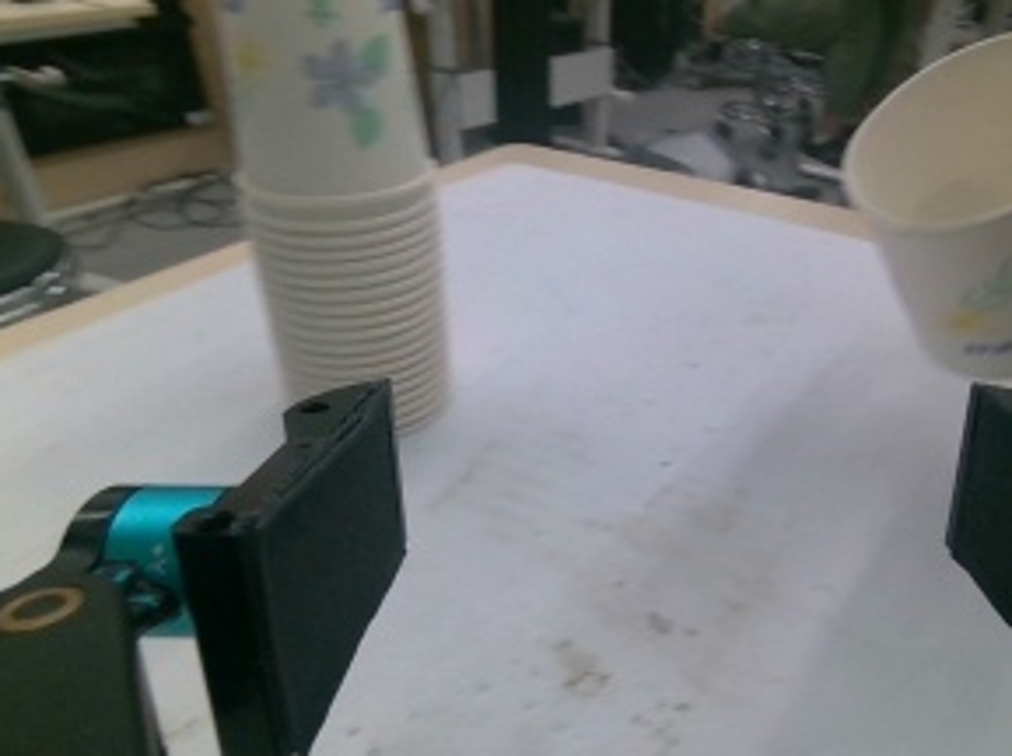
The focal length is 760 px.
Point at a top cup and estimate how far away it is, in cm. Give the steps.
Location: (327, 120)
Opposite edges: (232, 98), (414, 98)
Apparent size = 414 - 232 = 182 px
Actual size ≈ 6.0 cm
Distance from the camera = focal length × actual size / apparent size = 760 × 6.0 / 182 = 25.1 cm
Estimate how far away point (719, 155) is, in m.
2.031
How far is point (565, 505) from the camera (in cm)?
28.8
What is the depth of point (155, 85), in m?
2.317
